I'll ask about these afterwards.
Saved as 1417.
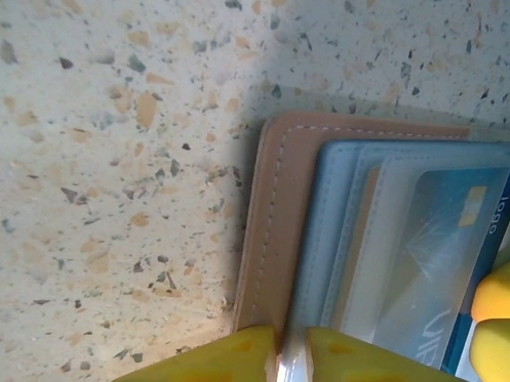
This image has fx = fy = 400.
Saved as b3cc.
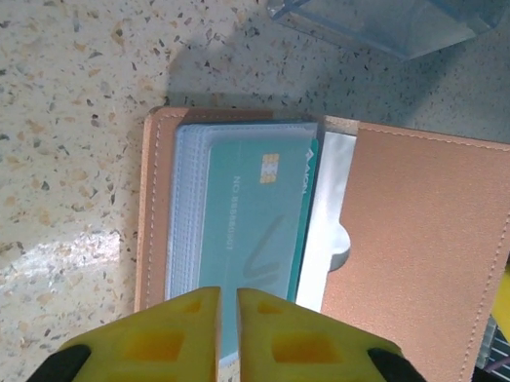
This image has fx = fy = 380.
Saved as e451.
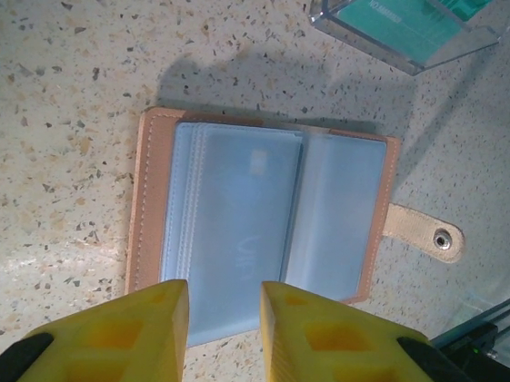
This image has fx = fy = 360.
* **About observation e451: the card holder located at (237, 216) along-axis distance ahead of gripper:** 5.9 cm
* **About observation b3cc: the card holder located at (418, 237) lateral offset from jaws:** 7.4 cm to the right
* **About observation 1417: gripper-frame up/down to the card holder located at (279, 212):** 3.5 cm up
